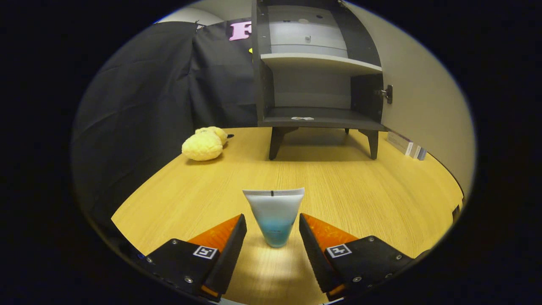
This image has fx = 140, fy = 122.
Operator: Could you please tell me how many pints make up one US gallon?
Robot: One US gallon is made up of eight US pints.
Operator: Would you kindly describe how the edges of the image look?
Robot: Dark, with a rounded fisheye border
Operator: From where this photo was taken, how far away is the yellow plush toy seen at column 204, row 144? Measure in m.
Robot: Somewhere near 0.355 m.
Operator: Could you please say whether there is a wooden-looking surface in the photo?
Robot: Yes, there is
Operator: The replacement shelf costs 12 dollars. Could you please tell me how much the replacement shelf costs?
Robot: 12 dollars
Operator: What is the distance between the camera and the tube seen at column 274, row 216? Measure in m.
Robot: Its depth is about 0.113 m.
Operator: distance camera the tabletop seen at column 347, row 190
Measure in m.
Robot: 0.243 m from the camera.
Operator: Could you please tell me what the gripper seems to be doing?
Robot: Grasping or handling a tube
